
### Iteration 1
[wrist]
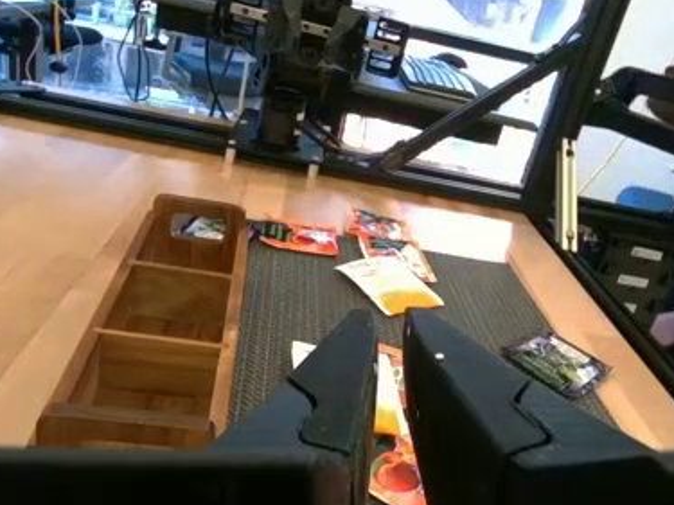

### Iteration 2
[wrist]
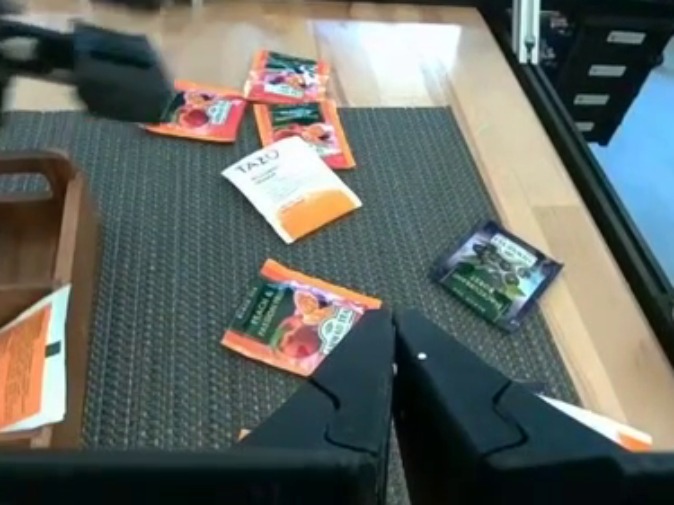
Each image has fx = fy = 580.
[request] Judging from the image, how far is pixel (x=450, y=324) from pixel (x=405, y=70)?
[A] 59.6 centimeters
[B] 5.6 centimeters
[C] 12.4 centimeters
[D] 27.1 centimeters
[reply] D
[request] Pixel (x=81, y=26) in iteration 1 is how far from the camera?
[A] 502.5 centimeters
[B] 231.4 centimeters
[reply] B
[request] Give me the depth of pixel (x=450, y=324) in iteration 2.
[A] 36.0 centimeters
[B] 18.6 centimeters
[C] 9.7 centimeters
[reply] A
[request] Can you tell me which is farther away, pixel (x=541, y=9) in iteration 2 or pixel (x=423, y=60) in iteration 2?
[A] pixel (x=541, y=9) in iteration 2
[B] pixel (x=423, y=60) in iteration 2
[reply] A
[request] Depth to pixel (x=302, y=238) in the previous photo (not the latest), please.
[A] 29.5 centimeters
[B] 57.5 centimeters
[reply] B
